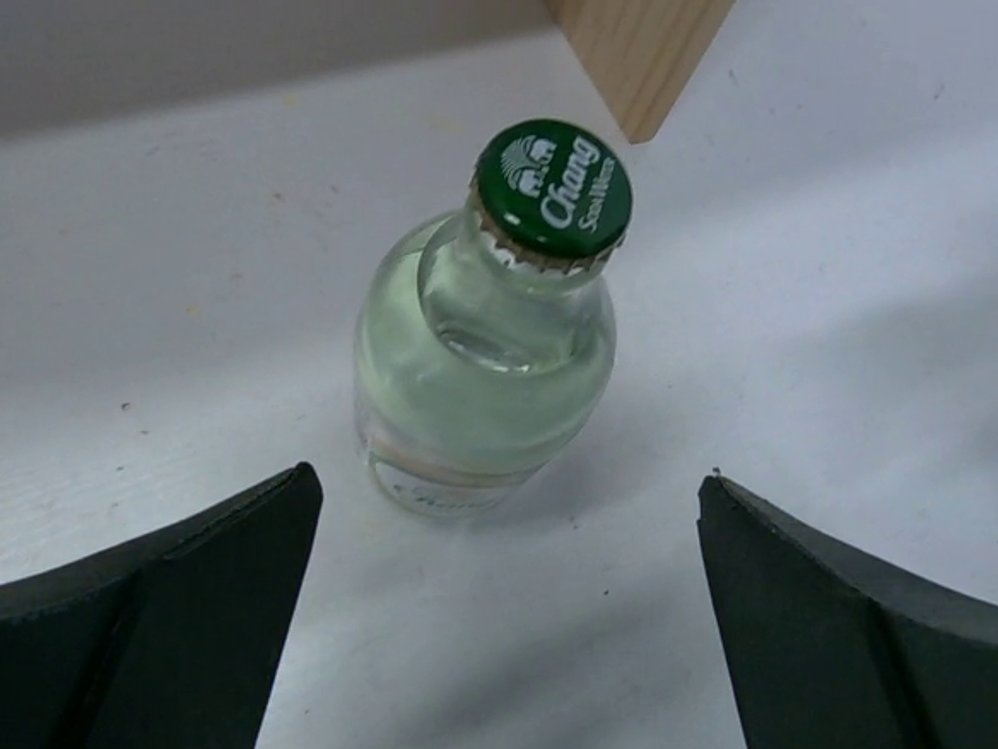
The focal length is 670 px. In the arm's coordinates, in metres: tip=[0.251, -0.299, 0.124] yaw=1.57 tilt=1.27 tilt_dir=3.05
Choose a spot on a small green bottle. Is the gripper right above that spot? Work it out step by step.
Small green bottle: at (487, 317)
Going straight down, the gripper lands at: (435, 560)
Error right in the image ≈ -0.011 m (measured parallel to the ground, though from here the point appears right of the landing spot)
Error up in the image ≈ 0.026 m
Image right, in the arm's axes = (cos(yaw), sin(yaw)) = (cos(1.57), sin(1.57)) = (0.001, 1.000)
Image up, in the arm's axes = (-sin(yaw), cos(yaw)) = (-1.000, 0.001)
Move = error right × image right + error up × image up = -0.011 × (0.001, 1.000) + 0.026 × (-1.000, 0.001) = (-0.026, -0.011) m
Goal = tip + move = (0.251, -0.299) + (-0.026, -0.011) = (0.225, -0.310) m
Length of the move = √((-0.026)² + (-0.011)²) = 0.028 m
Lined up (within 0.02 m)? 0.028 ≥ 0.02, so no
